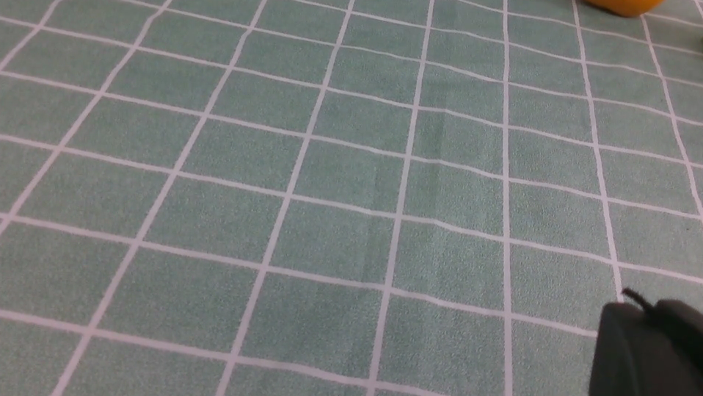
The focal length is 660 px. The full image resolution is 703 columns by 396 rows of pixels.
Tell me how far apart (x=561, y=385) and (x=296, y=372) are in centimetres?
9.3

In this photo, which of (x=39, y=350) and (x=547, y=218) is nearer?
(x=39, y=350)

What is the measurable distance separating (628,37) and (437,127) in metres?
0.175

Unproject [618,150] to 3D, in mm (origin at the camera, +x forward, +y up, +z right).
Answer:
(332, 24, 137)

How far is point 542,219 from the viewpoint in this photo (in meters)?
0.289

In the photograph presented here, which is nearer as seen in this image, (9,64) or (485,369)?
(485,369)

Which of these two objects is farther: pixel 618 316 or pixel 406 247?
pixel 406 247

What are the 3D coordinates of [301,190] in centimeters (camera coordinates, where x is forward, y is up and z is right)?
(28.2, 0.3, -2.1)

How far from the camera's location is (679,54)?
40.9 centimetres

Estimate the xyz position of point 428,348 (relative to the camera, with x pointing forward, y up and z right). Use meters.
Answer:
(0.235, -0.053, 0.027)

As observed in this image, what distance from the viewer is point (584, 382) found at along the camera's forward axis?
23.5 centimetres

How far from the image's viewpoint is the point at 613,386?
10.3cm

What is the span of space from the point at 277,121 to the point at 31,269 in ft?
0.401

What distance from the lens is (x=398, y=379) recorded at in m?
0.226

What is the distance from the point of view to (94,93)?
0.308 metres

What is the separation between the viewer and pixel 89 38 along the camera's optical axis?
1.106 feet

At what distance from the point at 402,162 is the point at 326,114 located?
46 millimetres

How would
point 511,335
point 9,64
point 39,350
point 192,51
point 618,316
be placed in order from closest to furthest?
point 618,316
point 39,350
point 511,335
point 9,64
point 192,51

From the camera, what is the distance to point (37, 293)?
232mm

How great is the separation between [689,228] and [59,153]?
0.277m

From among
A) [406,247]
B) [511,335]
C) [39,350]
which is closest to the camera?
[39,350]

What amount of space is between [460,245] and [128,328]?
0.129 m

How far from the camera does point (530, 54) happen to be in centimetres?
38.4
